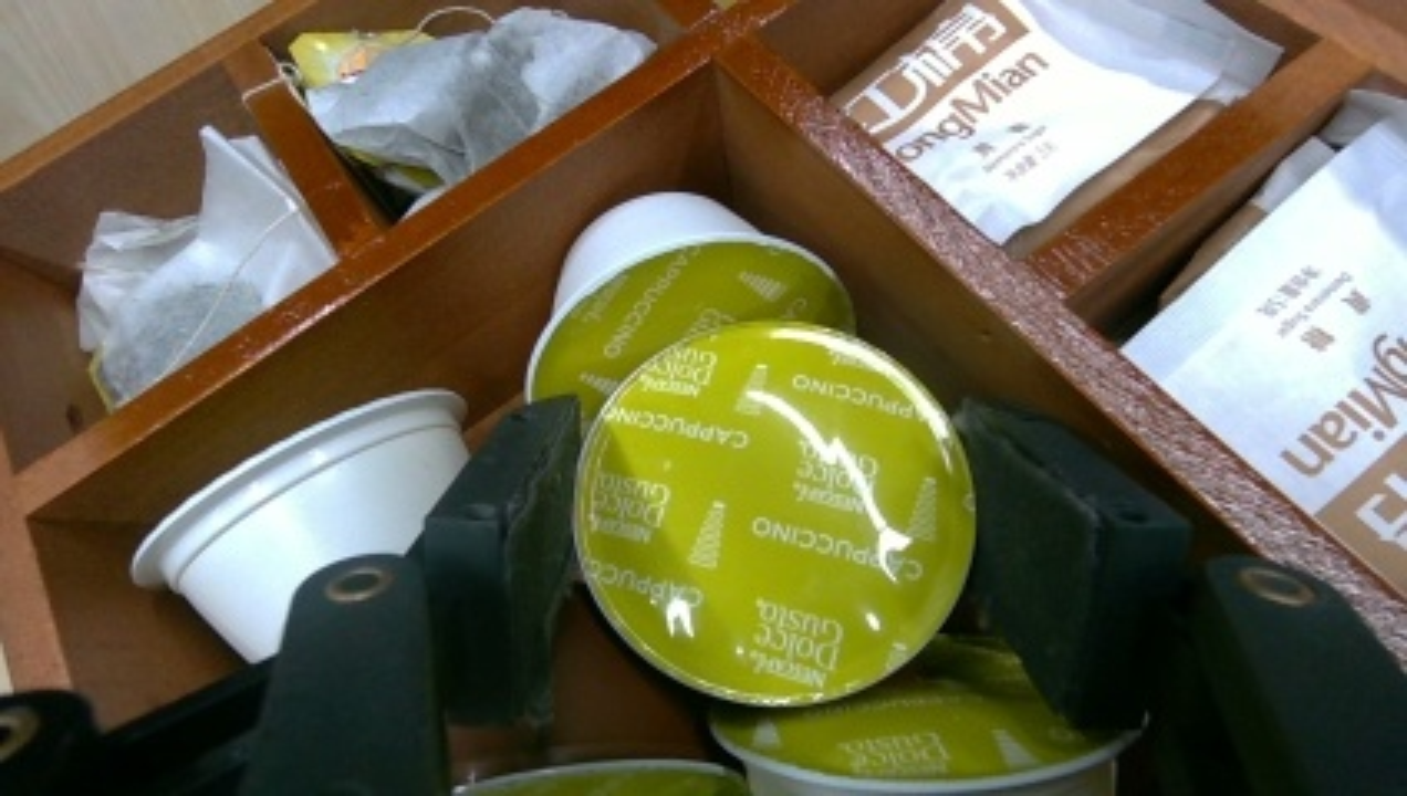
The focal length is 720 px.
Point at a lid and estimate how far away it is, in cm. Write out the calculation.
Position in the image: (774, 522)
Edge pixels: (575, 512), (970, 512)
Apparent size = 970 - 575 = 395 px
True size ≈ 4.5 cm
Depth = focal length * true size / apparent size = 720 * 4.5 / 395 = 8.2 cm
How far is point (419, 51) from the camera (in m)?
0.120
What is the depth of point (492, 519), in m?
0.065
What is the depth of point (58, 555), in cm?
9.9
